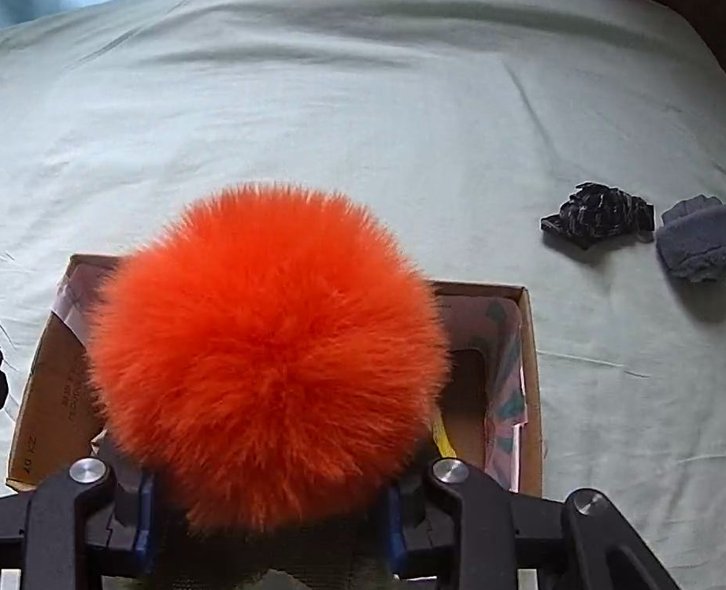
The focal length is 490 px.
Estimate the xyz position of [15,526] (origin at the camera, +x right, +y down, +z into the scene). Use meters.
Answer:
(-0.053, 0.040, 0.057)

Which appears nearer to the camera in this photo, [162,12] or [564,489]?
[564,489]

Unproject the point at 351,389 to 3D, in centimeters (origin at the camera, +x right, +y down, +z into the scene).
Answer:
(-0.1, 1.3, 6.8)

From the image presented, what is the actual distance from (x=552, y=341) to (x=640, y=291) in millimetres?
109

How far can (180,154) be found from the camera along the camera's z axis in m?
0.455

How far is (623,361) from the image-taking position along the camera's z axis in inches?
14.26

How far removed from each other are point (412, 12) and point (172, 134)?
12.91 inches

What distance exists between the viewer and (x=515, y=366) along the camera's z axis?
0.287m

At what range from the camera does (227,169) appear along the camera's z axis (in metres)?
0.446

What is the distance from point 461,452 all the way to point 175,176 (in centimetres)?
36.2

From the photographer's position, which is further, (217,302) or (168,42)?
(168,42)

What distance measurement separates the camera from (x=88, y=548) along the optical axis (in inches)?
2.32

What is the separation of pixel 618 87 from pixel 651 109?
0.166ft

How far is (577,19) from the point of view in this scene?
520mm

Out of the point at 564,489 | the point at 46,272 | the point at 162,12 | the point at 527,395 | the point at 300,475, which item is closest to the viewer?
the point at 300,475

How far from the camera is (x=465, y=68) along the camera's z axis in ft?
1.671

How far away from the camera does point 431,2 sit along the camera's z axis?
20.50 inches
